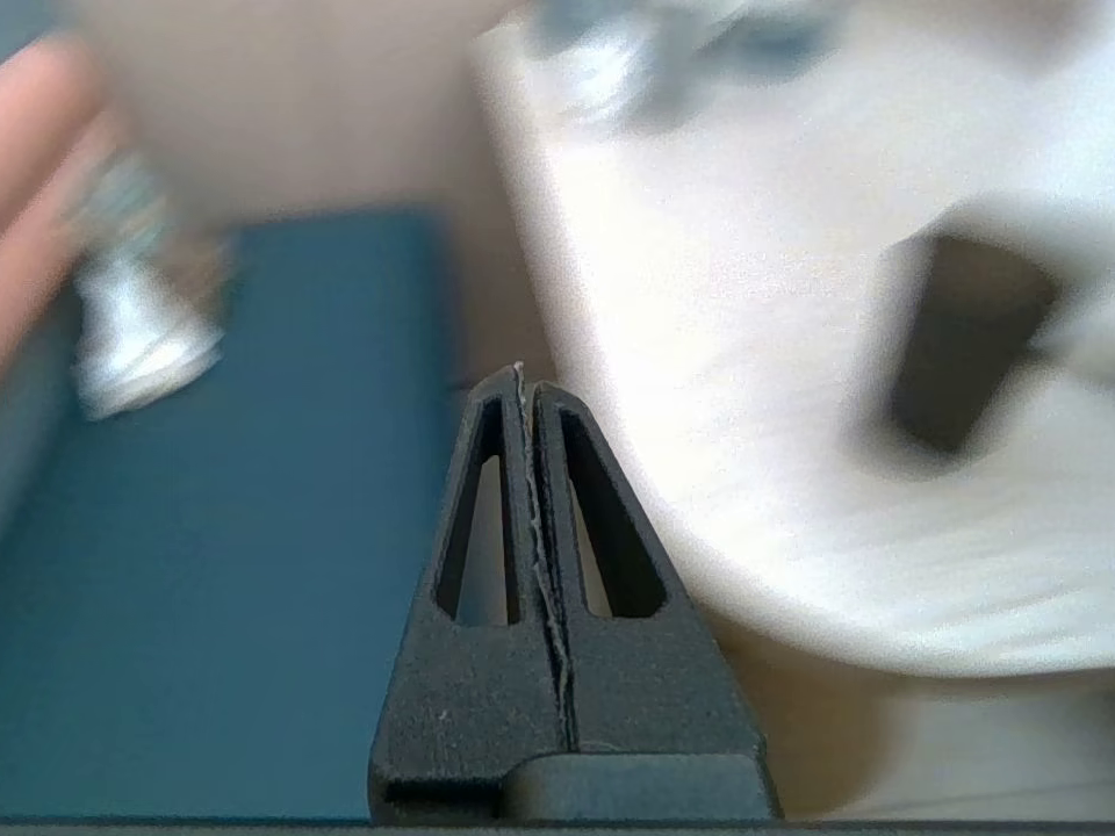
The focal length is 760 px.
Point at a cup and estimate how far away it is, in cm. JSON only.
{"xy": [969, 341], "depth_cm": 35.1}
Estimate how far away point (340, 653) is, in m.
0.711
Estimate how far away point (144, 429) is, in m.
0.992
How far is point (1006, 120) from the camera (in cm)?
75.9
